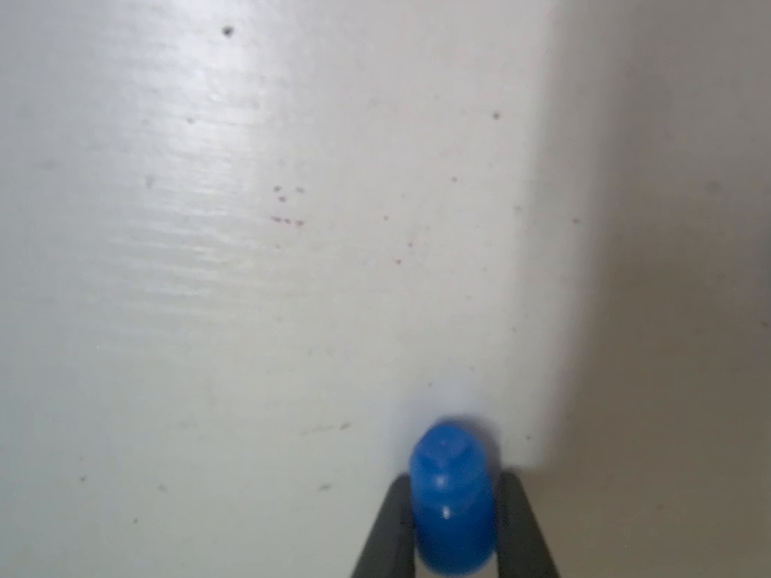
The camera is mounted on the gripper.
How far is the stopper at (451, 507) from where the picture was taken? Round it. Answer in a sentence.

Looking through the camera, the stopper at (451, 507) is about 3 inches away.

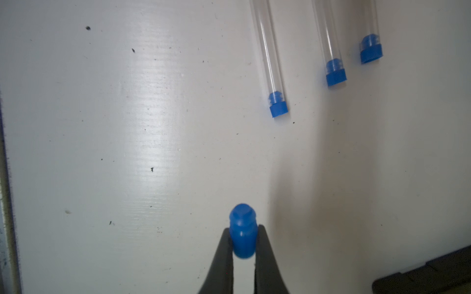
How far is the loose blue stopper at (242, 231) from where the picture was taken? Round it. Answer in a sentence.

Looking through the camera, the loose blue stopper at (242, 231) is about 3 inches away.

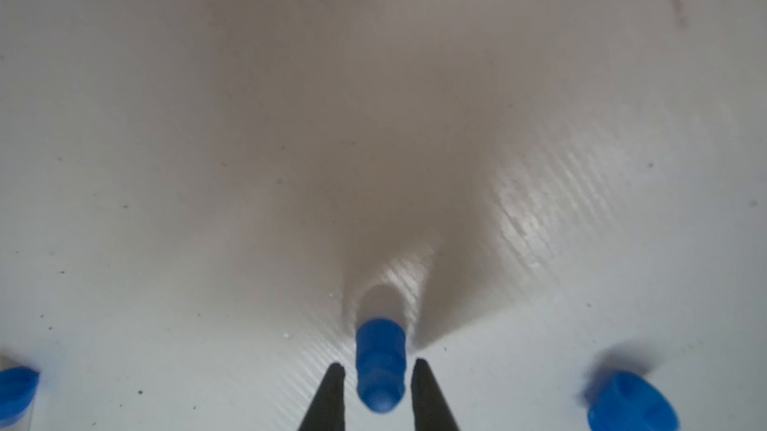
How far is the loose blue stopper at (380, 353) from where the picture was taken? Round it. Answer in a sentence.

Looking through the camera, the loose blue stopper at (380, 353) is about 4 inches away.

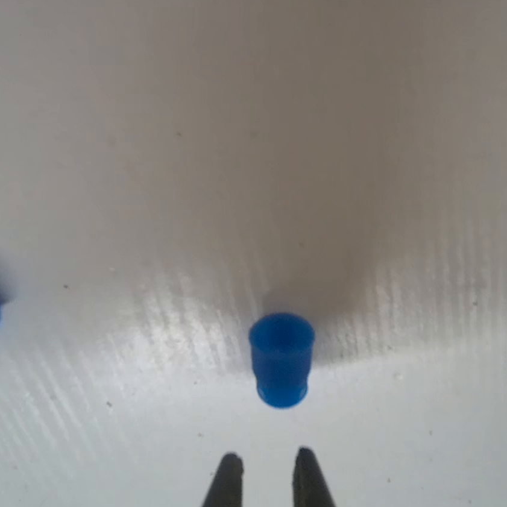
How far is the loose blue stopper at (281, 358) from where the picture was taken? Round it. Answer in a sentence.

Looking through the camera, the loose blue stopper at (281, 358) is about 4 inches away.

